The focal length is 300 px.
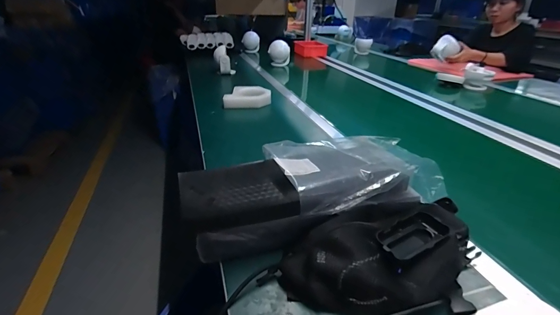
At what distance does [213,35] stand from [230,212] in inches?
72.84

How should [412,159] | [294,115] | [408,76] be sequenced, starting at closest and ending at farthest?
[412,159] → [294,115] → [408,76]

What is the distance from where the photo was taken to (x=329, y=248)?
404mm

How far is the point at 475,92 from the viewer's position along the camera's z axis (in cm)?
131.1

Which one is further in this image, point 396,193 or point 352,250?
point 396,193

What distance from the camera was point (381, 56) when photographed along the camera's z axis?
200.8 centimetres

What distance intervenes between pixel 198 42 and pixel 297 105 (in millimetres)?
1204

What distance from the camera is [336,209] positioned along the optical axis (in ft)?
1.49

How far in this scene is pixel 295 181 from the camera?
44.5cm

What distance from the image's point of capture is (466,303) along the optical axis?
373mm

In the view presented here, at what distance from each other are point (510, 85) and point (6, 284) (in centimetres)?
260.8

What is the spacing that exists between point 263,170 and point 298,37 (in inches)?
71.75

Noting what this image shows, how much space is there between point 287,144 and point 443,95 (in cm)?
109.2

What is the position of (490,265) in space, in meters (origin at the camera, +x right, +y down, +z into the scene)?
(0.311, 0.161, 0.451)

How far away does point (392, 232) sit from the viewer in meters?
0.43

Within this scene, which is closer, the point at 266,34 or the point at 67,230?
the point at 67,230

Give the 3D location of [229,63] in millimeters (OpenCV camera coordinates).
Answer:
(-233, -434, 1405)

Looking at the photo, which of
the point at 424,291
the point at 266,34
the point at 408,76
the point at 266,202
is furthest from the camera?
the point at 266,34

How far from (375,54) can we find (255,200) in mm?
1904

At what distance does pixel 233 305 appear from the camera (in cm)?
37.8

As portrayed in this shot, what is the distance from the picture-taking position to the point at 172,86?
2094mm

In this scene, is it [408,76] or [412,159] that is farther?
[408,76]

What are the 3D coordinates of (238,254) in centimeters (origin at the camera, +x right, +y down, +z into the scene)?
(-6.2, 14.4, 45.1)
